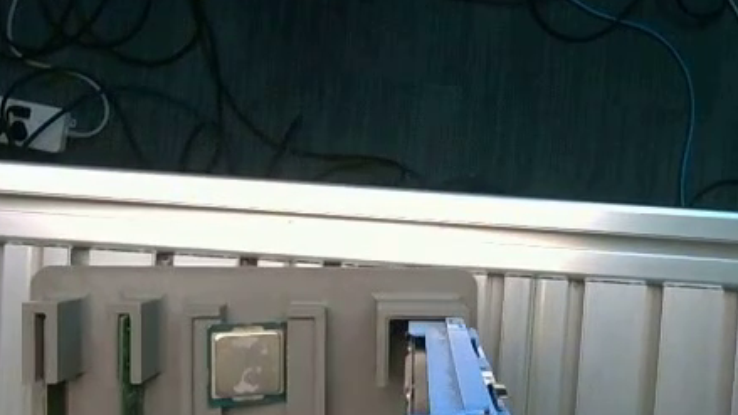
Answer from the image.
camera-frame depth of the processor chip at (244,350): 30.3 cm
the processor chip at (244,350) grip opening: 3.3 cm
